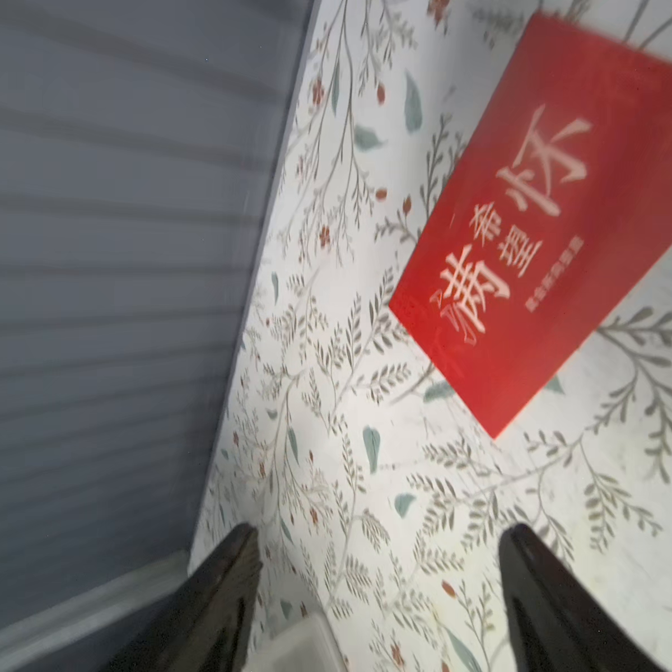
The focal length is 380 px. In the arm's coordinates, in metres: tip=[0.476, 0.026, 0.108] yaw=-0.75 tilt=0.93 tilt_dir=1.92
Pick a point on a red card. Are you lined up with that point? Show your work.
Red card: pixel (609, 143)
Going straight down, the gripper lands at: (562, 448)
Gap right in the image ≈ 0.014 m
Gap up in the image ≈ 0.107 m
Image right, in the arm's axes = (cos(yaw), sin(yaw)) = (cos(-0.75), sin(-0.75)) = (0.732, -0.682)
Image up, in the arm's axes = (-sin(yaw), cos(yaw)) = (0.682, 0.732)
Move = gap right · image right + gap up · image up = 0.014 · (0.732, -0.682) + 0.107 · (0.682, 0.732) = (0.083, 0.069) m
Goal = tip + move = (0.476, 0.026) + (0.083, 0.069) = (0.559, 0.095) m
Distance to move = √(0.083² + 0.069²) = 0.108 m
Lined up (within 0.02 m)? 0.108 ≥ 0.02, so no
